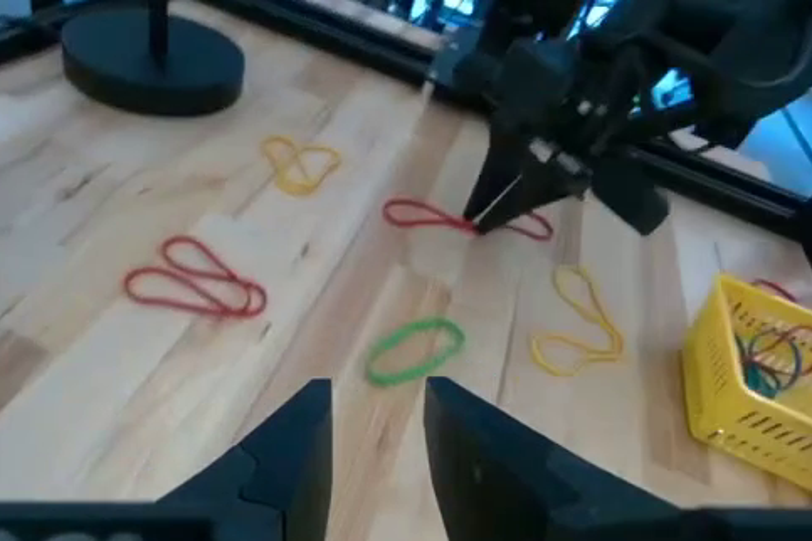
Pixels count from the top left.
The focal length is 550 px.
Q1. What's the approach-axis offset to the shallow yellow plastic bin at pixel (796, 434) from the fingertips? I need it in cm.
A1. 15.7 cm

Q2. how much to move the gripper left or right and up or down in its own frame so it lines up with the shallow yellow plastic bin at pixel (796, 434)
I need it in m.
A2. 0.241 m right and 0.109 m down

